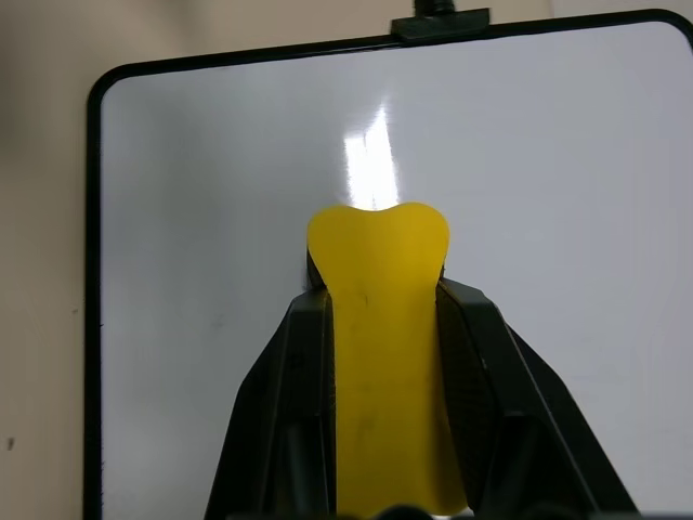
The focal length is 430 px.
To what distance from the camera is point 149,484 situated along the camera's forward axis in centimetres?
10.6

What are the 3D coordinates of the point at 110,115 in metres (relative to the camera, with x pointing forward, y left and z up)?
(0.127, 0.069, 0.044)

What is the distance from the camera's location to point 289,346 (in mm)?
74

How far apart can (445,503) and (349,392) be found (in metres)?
0.027

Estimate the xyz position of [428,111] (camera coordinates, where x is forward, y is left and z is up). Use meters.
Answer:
(0.132, -0.027, 0.046)

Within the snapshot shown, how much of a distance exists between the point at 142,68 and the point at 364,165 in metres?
0.076

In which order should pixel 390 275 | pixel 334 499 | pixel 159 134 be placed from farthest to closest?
pixel 159 134 → pixel 390 275 → pixel 334 499

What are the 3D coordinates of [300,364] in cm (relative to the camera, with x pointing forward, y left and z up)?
(6.9, 0.7, -1.7)

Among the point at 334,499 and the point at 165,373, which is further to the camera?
the point at 165,373

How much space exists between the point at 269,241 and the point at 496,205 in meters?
0.067

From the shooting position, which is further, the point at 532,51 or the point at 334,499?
the point at 532,51

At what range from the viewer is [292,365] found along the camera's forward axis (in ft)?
0.226

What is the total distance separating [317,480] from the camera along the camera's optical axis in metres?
0.064

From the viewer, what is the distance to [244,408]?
6.4 centimetres

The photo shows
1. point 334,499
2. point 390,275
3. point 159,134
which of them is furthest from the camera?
point 159,134

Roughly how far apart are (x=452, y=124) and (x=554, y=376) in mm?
88

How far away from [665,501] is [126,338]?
147 millimetres

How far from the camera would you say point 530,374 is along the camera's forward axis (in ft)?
0.217

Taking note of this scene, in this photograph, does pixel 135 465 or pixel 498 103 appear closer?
pixel 135 465

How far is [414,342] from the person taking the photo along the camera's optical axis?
0.297 ft

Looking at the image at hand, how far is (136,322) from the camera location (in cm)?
11.4

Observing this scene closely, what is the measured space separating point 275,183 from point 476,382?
8.1 centimetres

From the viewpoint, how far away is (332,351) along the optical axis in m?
0.083
